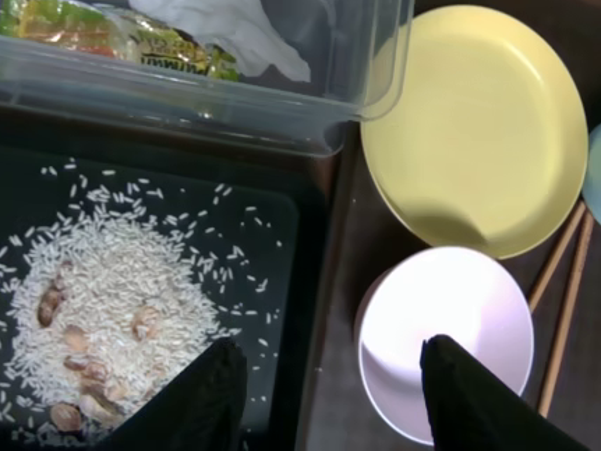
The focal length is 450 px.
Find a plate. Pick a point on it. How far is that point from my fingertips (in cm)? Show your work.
Where the fingertips would meet: at (323, 361), depth ≈ 9.5 cm
Plate: at (474, 148), depth ≈ 34.1 cm
Forward = object depth - fingertip depth = 34.1 - 9.5 = 24.6 cm
Right of the fingertips ≈ 11.1 cm
Down from the fingertips ≈ -7.3 cm
Straight-line distance = √(forward² + right² + down²) = √(24.6² + 11.1² + (-7.3)²) = 28.0 cm
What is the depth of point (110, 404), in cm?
26.4
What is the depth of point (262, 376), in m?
0.291
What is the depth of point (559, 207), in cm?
33.8
